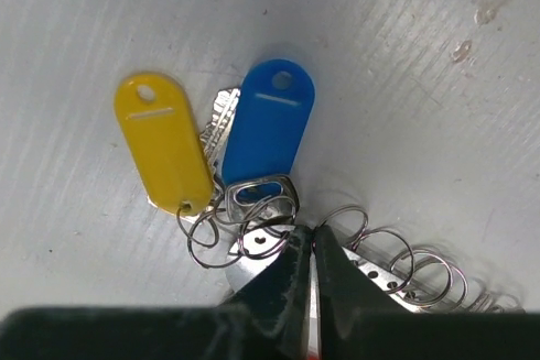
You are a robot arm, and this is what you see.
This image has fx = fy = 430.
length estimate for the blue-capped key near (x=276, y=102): 0.040 m
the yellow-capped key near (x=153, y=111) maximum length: 0.049 m
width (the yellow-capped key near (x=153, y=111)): 0.022 m
